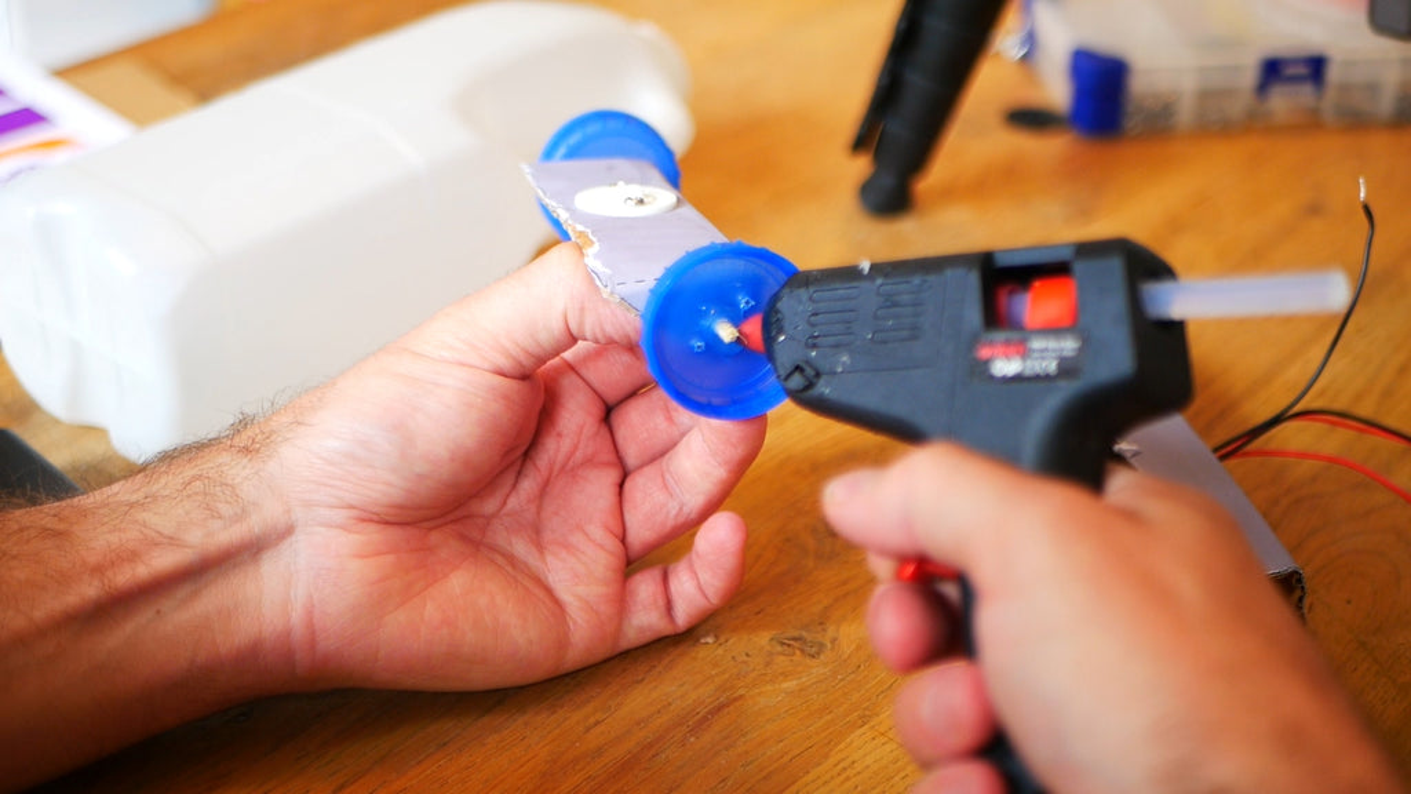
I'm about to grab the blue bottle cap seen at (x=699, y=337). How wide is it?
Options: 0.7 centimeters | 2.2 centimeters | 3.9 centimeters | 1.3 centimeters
3.9 centimeters

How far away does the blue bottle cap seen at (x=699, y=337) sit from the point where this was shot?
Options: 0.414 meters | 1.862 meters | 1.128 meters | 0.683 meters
0.414 meters

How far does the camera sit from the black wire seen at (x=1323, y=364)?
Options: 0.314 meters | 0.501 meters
0.501 meters

